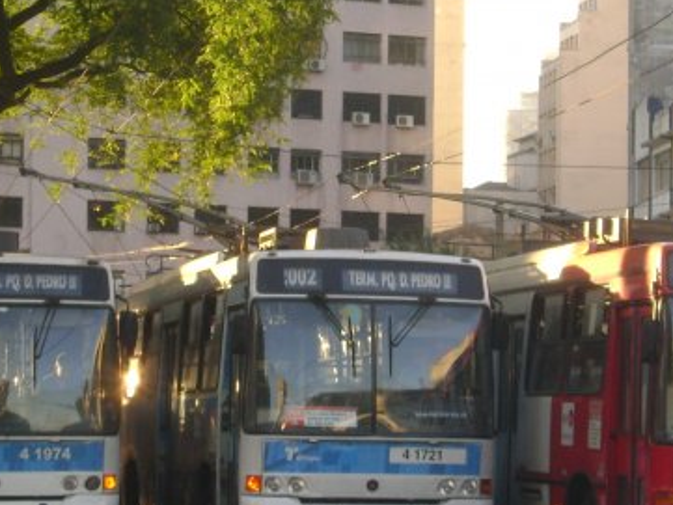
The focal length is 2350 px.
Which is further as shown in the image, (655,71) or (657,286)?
(655,71)

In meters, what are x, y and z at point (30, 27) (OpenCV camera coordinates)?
(-4.99, -3.68, 38.37)

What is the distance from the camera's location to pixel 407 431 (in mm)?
21165

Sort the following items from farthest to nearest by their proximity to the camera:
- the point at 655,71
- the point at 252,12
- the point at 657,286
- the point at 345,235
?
the point at 655,71
the point at 252,12
the point at 345,235
the point at 657,286

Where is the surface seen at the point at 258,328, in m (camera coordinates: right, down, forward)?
(-0.71, 0.69, 21.22)

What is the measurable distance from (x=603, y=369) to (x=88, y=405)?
5061mm

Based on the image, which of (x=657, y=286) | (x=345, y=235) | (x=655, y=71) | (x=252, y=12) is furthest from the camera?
(x=655, y=71)

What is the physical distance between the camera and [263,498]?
2075cm

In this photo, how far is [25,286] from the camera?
73.8ft

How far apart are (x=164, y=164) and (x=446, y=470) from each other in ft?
45.6

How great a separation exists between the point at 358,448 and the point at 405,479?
1.68ft

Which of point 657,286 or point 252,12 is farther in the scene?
point 252,12

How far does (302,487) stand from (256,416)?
768 mm

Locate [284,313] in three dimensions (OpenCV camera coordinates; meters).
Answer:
(-0.47, 0.56, 21.31)

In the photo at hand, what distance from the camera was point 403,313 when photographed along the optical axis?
21.5m

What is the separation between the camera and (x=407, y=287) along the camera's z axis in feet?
70.8

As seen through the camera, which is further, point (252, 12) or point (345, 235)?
point (252, 12)

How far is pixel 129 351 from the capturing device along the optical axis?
22.7 m

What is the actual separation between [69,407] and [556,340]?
465 centimetres

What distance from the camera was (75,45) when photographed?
30127 mm

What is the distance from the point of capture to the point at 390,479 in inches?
826

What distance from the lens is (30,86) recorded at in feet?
95.9

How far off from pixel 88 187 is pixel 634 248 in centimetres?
1750
